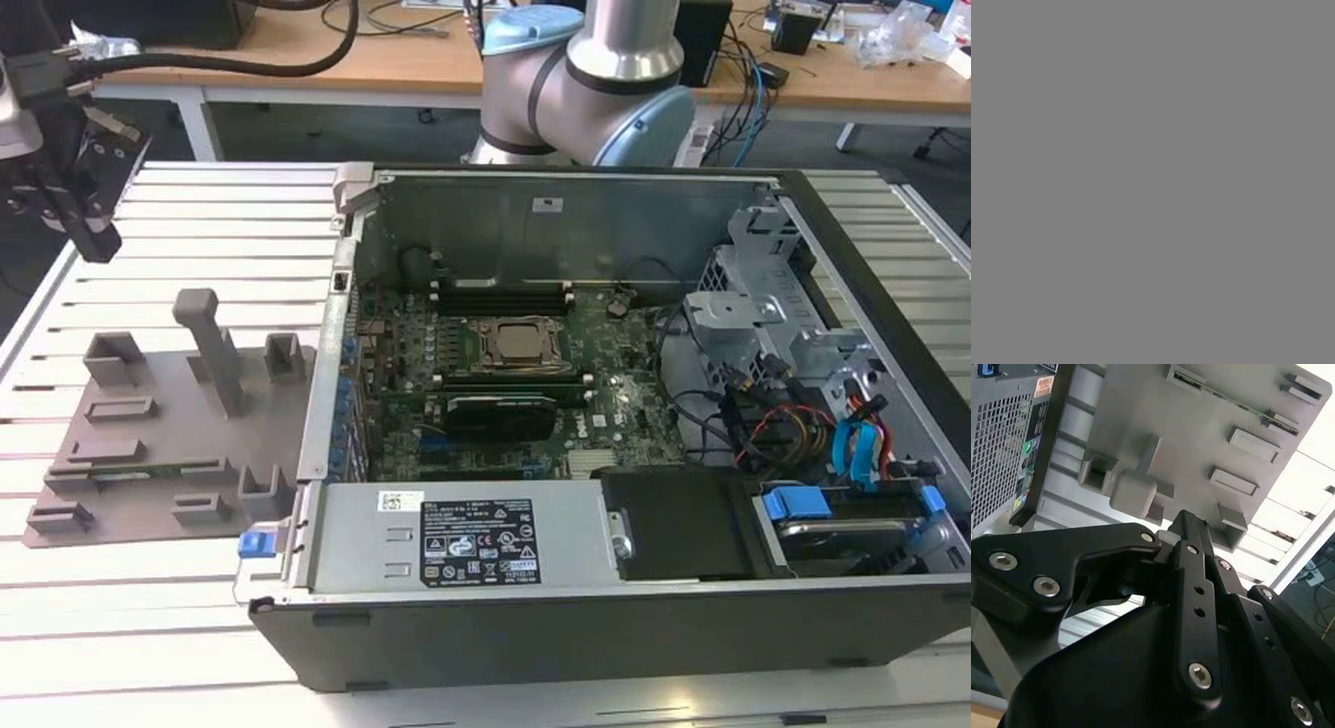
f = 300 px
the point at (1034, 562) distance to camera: 8.1 cm.
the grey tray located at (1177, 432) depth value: 32.3 cm.
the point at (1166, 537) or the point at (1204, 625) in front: The point at (1204, 625).
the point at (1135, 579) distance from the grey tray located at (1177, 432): 24.9 cm.
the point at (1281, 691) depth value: 6.9 cm.
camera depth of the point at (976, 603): 7.5 cm.
